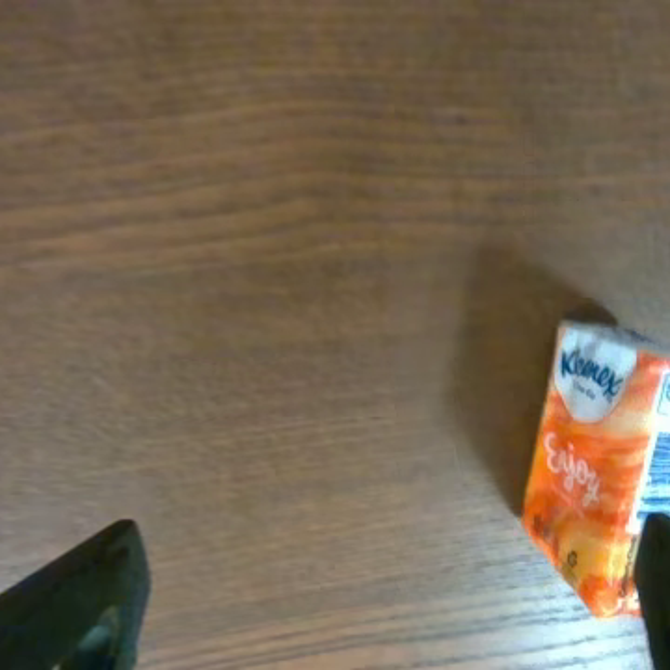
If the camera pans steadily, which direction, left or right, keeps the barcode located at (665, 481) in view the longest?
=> right
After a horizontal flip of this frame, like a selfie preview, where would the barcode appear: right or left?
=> left
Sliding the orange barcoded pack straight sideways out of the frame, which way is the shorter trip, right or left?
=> right
